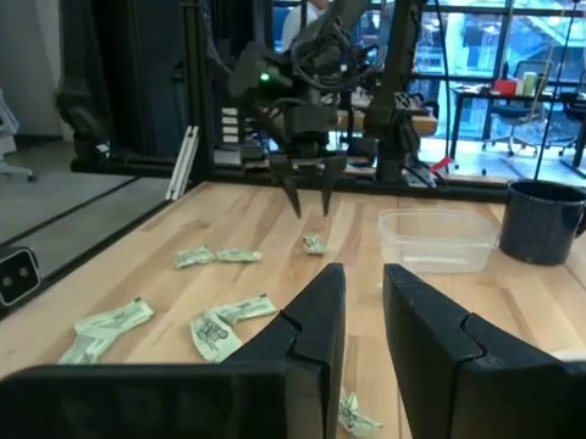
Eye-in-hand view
Tell me the along-axis distance from the gripper's tips to the black cup at (547, 218).
[a] 35.5 cm [b] 50.3 cm

[a]

gripper to the black cup at (547, 218): go left or go right?
[a] right [b] left

[a]

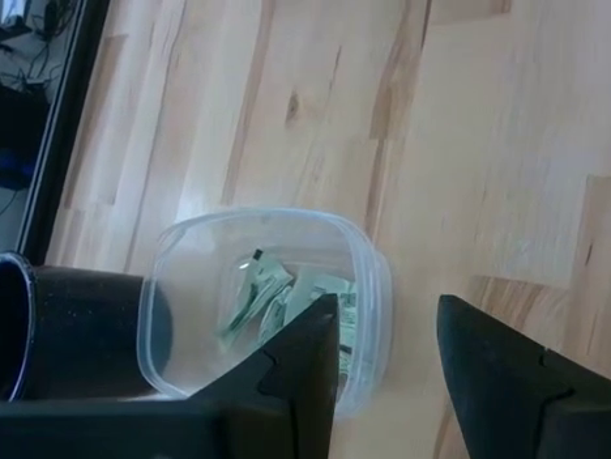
Tell me the along-axis distance from the gripper's tips to the black cup at (50, 315).
[a] 10.1 cm [b] 6.4 cm

[a]

gripper to the black cup at (50, 315): go left or go right?
[a] left [b] right

[a]

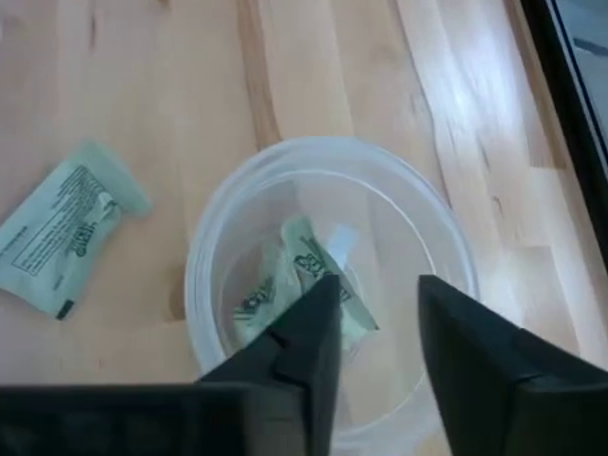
Tell me the along-axis distance from the gripper's tips to the packet at (35, 259).
[a] 2.2 cm [b] 3.3 cm

[b]

gripper to the packet at (35, 259): go left or go right?
[a] left [b] right

[a]

